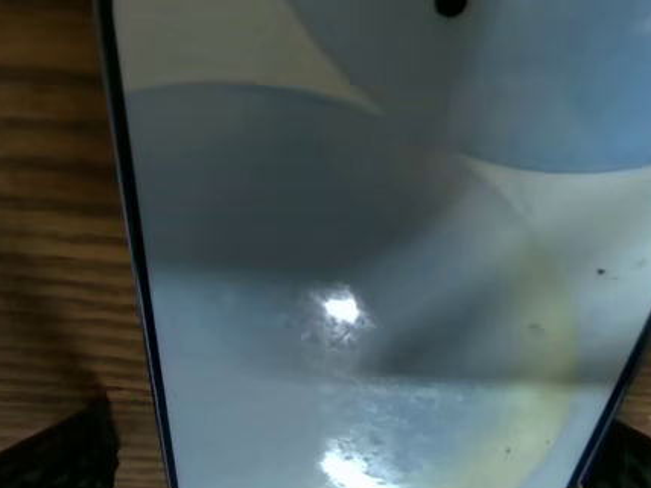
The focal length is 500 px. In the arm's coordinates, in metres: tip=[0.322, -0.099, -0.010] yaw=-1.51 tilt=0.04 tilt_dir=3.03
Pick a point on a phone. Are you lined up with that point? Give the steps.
Phone: pixel (429, 161)
Where the gripper would land: (346, 436)
Gap right in the image ≈ 0.010 m
Gap up in the image ≈ 0.056 m
Image right, in the arm's axes = (cos(yaw), sin(yaw)) = (cos(-1.51), sin(-1.51)) = (0.061, -0.998)
Image up, in the arm's axes = (-sin(yaw), cos(yaw)) = (0.998, 0.061)
Move = gap right × image right + gap up × image up = 0.010 × (0.061, -0.998) + 0.056 × (0.998, 0.061) = (0.056, -0.007) m
New position = tip + move = (0.322, -0.099) + (0.056, -0.007) = (0.378, -0.106) m
Length of the move = √(0.056² + (-0.007)²) = 0.056 m
Lined up (within 0.02 m)? 0.056 ≥ 0.02, so no
